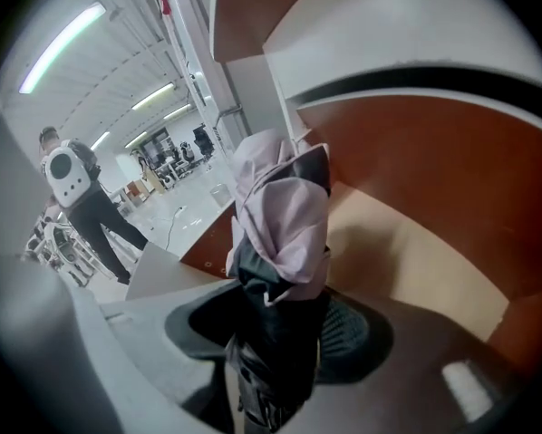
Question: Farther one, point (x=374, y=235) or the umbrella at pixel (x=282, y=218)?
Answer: point (x=374, y=235)

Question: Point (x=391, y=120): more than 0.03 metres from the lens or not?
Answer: yes

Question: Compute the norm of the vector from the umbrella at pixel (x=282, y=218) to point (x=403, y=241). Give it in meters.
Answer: 0.146

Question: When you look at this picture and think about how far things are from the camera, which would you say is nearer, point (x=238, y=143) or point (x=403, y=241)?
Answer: point (x=403, y=241)

